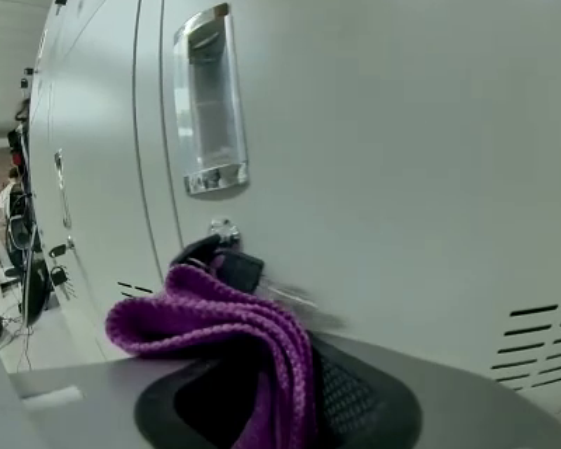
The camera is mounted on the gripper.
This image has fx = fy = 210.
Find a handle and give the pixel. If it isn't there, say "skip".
(209, 97)
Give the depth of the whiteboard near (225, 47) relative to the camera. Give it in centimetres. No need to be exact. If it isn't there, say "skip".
skip
